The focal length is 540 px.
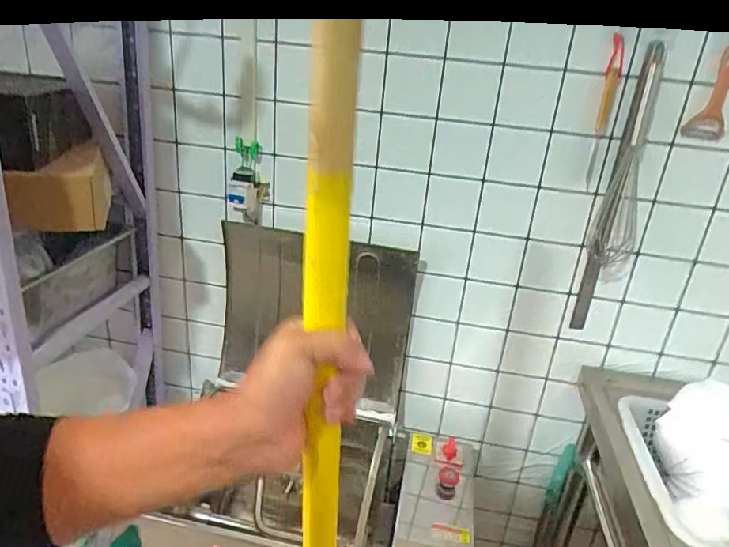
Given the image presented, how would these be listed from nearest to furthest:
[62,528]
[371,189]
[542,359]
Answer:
[62,528] → [371,189] → [542,359]

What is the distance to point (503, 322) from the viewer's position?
44.42 inches

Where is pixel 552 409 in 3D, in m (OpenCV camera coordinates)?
(0.410, 0.296, 1.178)

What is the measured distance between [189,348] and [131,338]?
0.439 ft

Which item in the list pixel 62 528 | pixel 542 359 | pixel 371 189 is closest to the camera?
pixel 62 528

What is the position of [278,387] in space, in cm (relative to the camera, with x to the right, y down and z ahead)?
(-5.7, 7.6, 35.8)

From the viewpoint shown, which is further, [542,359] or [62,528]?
[542,359]

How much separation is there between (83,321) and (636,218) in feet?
3.939

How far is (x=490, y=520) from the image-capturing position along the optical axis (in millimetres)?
1359

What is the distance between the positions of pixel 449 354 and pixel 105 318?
0.787 meters

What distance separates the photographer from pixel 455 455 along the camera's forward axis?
3.660ft

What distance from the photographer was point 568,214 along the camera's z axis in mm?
1009

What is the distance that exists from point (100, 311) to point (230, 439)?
3.335ft

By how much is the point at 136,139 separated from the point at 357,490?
941mm

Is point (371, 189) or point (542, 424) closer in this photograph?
point (371, 189)

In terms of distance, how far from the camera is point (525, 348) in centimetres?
113.2

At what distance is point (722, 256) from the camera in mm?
1016

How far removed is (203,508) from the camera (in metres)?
1.124

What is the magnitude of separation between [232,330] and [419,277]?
456mm

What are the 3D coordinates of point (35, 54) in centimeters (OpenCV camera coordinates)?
(-54.4, -36.2, 89.1)

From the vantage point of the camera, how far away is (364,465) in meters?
1.420

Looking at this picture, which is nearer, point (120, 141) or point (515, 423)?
point (120, 141)

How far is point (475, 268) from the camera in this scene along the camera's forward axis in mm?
1073
